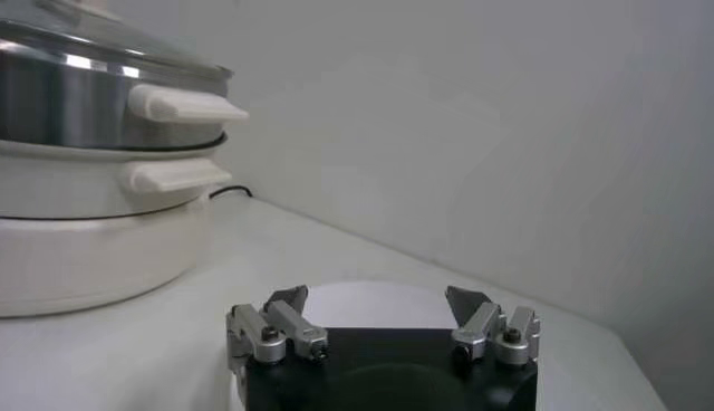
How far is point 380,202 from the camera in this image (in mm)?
619

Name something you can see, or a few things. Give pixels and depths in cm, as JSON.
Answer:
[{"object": "covered steamer", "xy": [77, 113], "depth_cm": 24.8}]

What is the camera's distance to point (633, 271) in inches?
20.31

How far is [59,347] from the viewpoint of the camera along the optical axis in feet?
0.911

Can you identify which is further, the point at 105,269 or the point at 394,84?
the point at 394,84

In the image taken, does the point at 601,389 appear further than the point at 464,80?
No

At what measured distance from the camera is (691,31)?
44.3 centimetres

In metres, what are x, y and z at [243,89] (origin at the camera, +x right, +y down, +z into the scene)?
(-0.212, -0.211, 0.658)

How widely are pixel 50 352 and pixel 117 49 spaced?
0.229 metres

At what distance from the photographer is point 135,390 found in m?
0.262

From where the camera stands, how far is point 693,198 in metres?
0.475

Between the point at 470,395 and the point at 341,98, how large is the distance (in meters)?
0.540

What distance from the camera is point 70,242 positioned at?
0.277 metres

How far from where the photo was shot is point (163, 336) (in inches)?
12.38

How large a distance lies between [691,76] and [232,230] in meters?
0.638

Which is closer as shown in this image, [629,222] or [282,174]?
[629,222]

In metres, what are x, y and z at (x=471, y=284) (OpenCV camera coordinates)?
(0.173, 0.121, 0.573)

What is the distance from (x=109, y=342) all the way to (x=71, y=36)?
22.8cm
